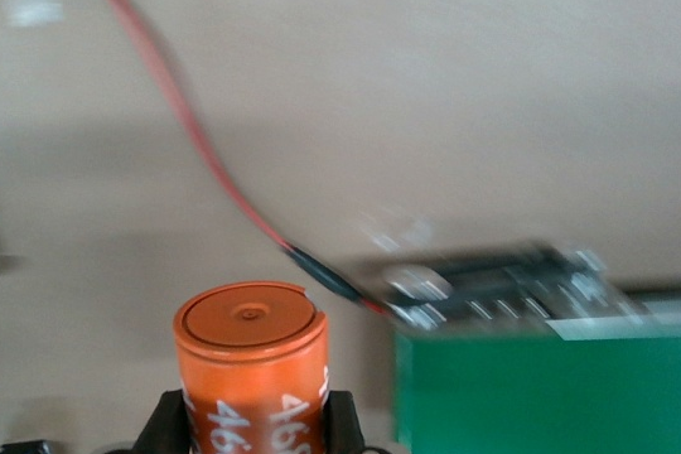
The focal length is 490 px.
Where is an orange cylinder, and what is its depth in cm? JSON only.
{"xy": [255, 410], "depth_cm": 12.9}
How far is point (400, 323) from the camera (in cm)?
25.6
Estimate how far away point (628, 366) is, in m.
0.252
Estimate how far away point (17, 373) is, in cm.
33.6
